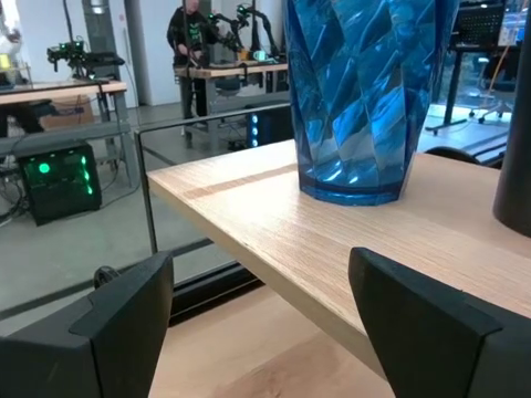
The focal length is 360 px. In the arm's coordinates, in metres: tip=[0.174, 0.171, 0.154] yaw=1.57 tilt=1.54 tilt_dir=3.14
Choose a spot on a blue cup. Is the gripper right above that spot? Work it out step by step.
Blue cup: at (367, 88)
Spot straight below the gripper: (258, 338)
Error right in the image ≈ 0.060 m
Error up in the image ≈ 0.090 m
Image right, in the arm's axes = (cos(yaw), sin(yaw)) = (cos(1.57), sin(1.57)) = (0.001, 1.000)
Image up, in the arm's axes = (-sin(yaw), cos(yaw)) = (-1.000, 0.001)
Move = error right × image right + error up × image up = 0.060 × (0.001, 1.000) + 0.090 × (-1.000, 0.001) = (-0.090, 0.060) m
Target = tip + move = (0.174, 0.171) + (-0.090, 0.060) = (0.084, 0.231) m
Distance to move = √((-0.090)² + 0.060²) = 0.108 m
Lined up (within 0.02 m)? 0.108 ≥ 0.02, so no
